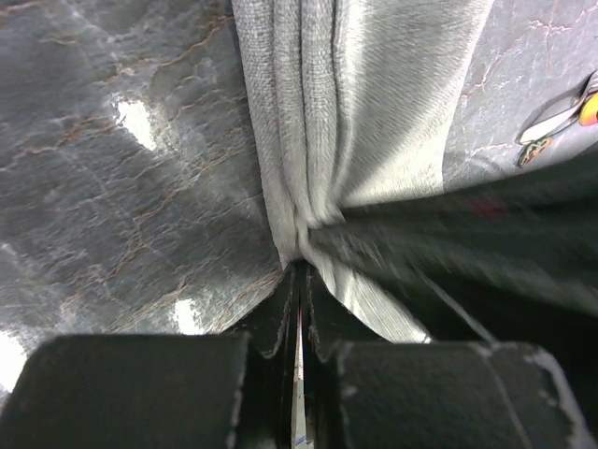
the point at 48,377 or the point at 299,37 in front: the point at 48,377
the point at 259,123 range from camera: 0.109 m
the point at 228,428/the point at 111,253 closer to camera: the point at 228,428
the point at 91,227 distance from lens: 0.092 m
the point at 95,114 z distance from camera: 0.081 m
